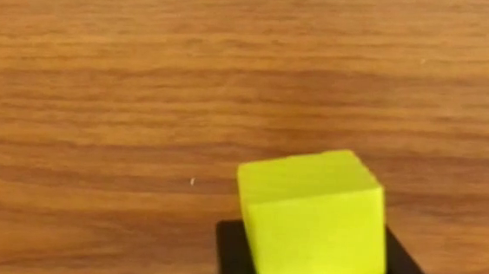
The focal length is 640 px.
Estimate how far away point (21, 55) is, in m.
0.240
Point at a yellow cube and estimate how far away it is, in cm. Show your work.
Pixel: (318, 252)
Edge pixels: (249, 246), (385, 229)
Span in the image = sqrt((385 - 249)^2 + (246 - 229)^2) = 137 px
Physical span ≈ 3.1 cm
Depth = focal length * physical span / span in the image = 640 * 3.1 / 137 = 14.5 cm
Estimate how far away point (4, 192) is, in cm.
25.3
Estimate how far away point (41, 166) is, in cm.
24.9
